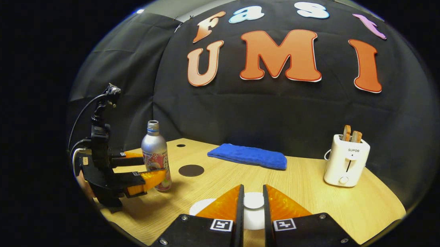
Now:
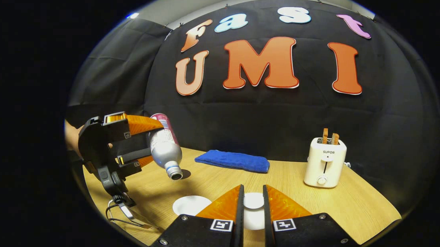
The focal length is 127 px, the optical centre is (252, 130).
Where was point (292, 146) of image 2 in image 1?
[311, 143]
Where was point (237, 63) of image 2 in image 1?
[255, 53]
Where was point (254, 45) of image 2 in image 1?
[273, 37]
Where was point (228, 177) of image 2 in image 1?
[245, 174]
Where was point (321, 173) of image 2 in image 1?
[344, 171]
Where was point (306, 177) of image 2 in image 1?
[327, 176]
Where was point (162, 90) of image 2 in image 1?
[172, 81]
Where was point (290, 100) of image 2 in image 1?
[311, 94]
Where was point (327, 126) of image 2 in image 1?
[348, 123]
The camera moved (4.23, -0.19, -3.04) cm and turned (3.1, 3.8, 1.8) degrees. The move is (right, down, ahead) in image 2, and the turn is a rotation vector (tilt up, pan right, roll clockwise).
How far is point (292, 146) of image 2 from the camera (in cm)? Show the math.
Same point in image 1: (311, 143)
Lens distortion: too large to triangulate
Depth ≈ 56.1 cm
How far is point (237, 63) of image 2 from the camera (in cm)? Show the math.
Same point in image 1: (255, 53)
Lens distortion: too large to triangulate
Depth ≈ 53.5 cm
